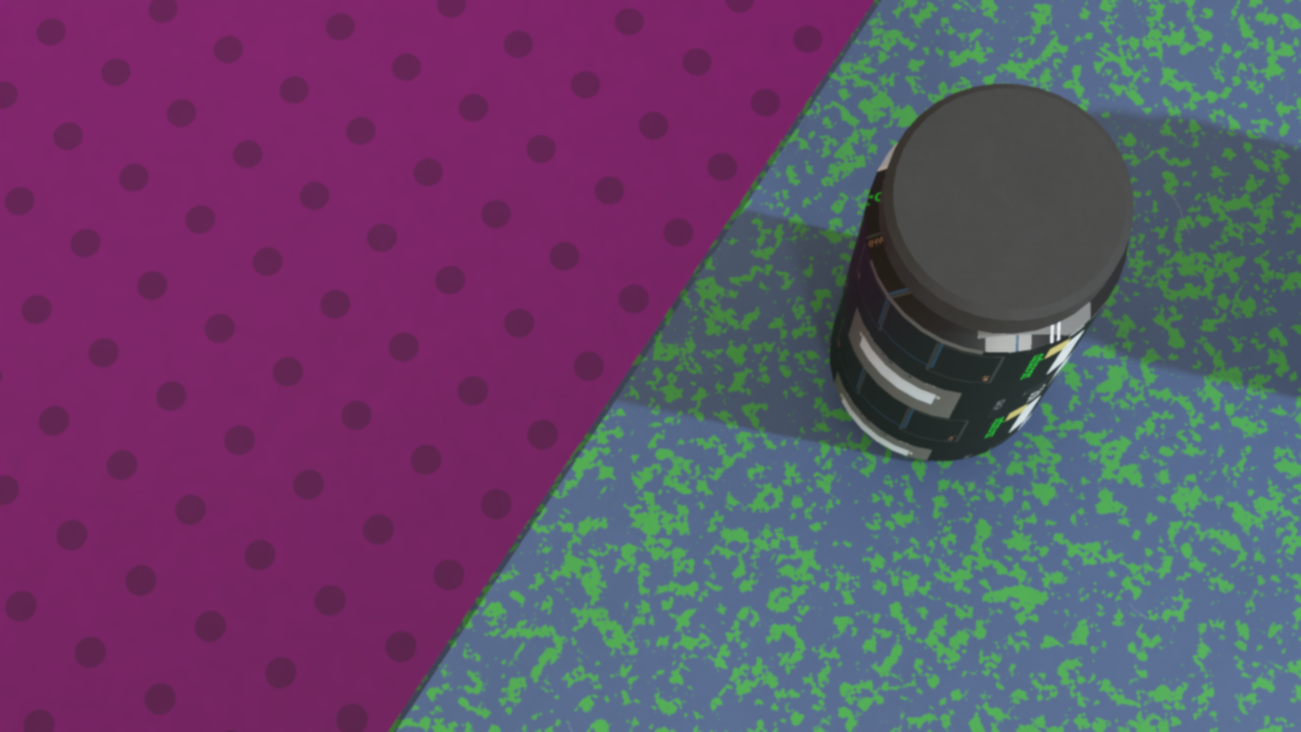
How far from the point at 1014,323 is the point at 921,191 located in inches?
1.43

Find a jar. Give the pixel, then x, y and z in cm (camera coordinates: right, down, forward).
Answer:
(978, 268), at (7.3, -2.2, 51.4)

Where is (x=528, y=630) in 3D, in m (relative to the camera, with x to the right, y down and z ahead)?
(-0.034, 0.073, 0.637)

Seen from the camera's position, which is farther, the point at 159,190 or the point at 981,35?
the point at 159,190

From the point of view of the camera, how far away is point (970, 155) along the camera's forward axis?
52.1 cm

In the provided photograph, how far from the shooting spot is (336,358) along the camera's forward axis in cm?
128.1

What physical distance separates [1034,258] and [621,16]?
84.3 cm

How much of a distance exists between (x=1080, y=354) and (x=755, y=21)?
705 millimetres

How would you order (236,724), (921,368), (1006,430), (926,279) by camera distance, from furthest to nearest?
(236,724) > (1006,430) > (921,368) > (926,279)

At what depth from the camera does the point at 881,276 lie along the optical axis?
1.752 feet

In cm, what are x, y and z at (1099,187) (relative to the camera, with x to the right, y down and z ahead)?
(10.1, -4.0, 51.9)

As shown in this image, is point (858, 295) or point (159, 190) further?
point (159, 190)

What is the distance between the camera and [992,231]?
1.694 ft

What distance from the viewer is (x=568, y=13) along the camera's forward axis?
1333 millimetres

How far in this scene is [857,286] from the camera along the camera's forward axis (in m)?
0.567

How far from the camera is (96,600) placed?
4.090 ft

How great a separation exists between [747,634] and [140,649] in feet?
2.226

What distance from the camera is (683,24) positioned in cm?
133.1
